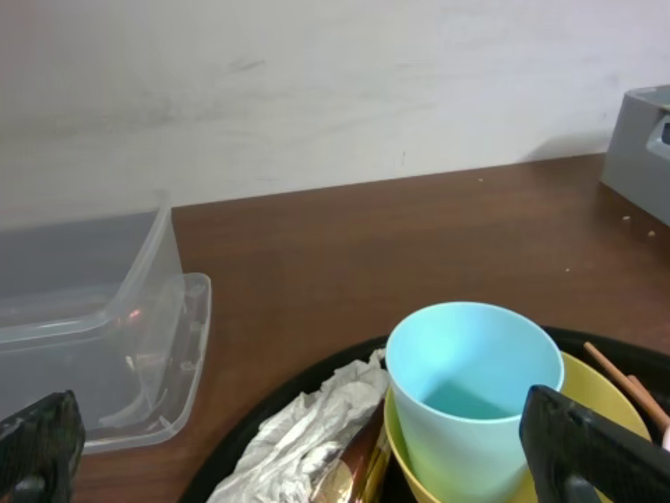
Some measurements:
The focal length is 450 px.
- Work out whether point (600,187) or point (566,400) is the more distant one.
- My answer is point (600,187).
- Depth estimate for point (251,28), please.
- It's 51.9 centimeters away.
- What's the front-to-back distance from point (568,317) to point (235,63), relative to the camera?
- 17.3 centimeters behind.
